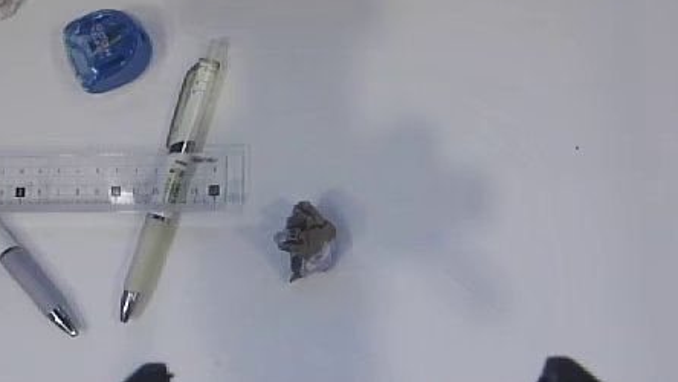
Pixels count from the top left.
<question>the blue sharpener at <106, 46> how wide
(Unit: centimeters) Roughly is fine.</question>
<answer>4</answer>
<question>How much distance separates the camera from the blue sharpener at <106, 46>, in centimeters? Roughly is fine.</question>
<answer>38</answer>
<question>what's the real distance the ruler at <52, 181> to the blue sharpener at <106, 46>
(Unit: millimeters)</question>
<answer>74</answer>
